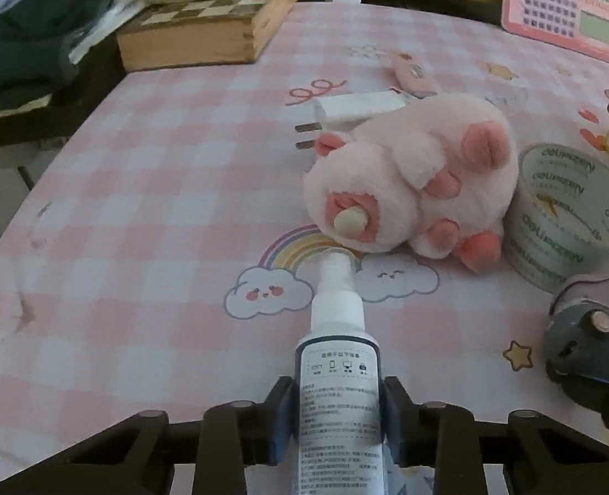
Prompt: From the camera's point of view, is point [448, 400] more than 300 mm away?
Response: no

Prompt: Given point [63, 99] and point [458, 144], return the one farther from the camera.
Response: That's point [63, 99].

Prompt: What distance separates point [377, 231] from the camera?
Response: Somewhere near 187 mm.

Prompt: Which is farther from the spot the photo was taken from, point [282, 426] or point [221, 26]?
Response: My answer is point [221, 26].

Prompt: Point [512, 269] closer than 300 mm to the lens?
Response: yes

